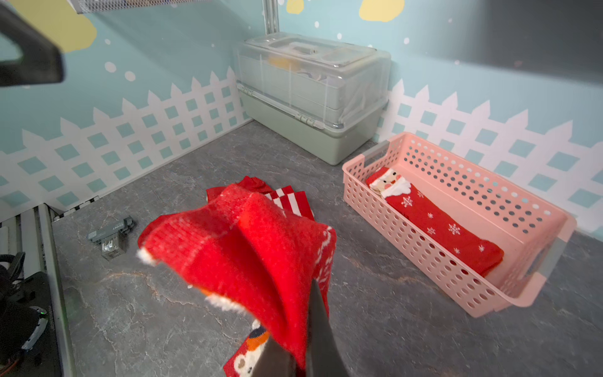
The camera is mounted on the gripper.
As for the point at (216, 204) and the point at (152, 271), the farther away is the point at (152, 271).
The distance between the lens and the point at (294, 356) is 62 mm.
A string stretched from the point at (216, 204) to the point at (283, 302) would measure 43 mm.
In this image, the depth of the point at (529, 271) is roughly 282 mm.
